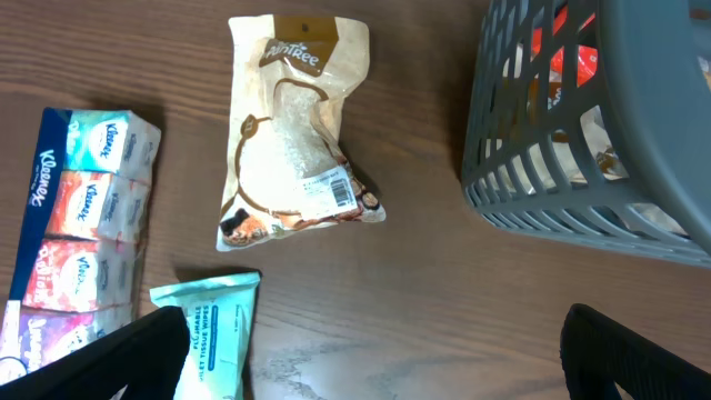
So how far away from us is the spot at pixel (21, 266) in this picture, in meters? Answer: 0.271 meters
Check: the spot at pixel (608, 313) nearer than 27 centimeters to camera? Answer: No
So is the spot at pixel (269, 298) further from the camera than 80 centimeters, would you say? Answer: No
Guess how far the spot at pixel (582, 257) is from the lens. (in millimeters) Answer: 354 millimeters
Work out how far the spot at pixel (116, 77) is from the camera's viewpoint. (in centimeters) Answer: 35.6 centimeters
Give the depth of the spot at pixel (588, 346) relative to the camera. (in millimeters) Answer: 71 millimeters
